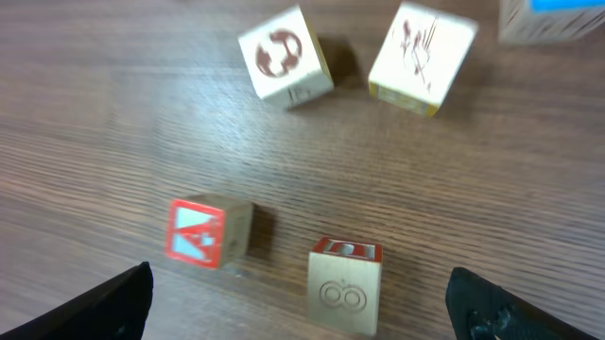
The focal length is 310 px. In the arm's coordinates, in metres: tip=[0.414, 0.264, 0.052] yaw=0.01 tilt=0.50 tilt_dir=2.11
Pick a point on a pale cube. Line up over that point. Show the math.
Pale cube: at (345, 284)
Where the gripper would land: (320, 253)
Gap right in the image ≈ 0.011 m
Gap up in the image ≈ -0.012 m
Image right, in the arm's axes = (cos(yaw), sin(yaw)) = (cos(0.01), sin(0.01)) = (1.000, 0.010)
Image up, in the arm's axes = (-sin(yaw), cos(yaw)) = (-0.010, 1.000)
Move = gap right × image right + gap up × image up = 0.011 × (1.000, 0.010) + (-0.012) × (-0.010, 1.000) = (0.011, -0.012) m
Goal = tip + move = (0.414, 0.264) + (0.011, -0.012) = (0.425, 0.252) m
Length of the move = √(0.011² + (-0.012)²) = 0.016 m
Lined up to begin with (within 0.02 m)? 0.016 < 0.02, so yes
